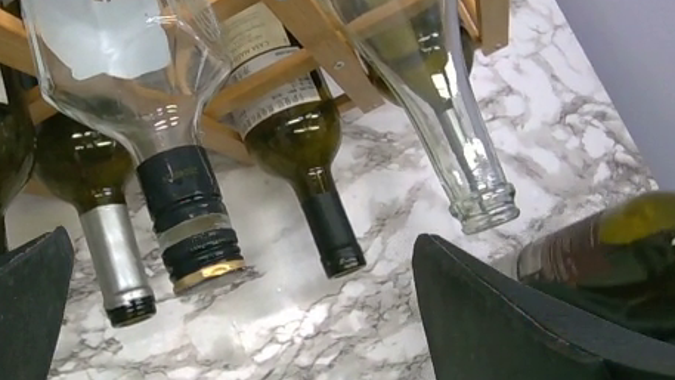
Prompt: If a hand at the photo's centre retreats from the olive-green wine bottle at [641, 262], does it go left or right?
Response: left

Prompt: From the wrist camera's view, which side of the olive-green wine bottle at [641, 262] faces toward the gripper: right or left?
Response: left

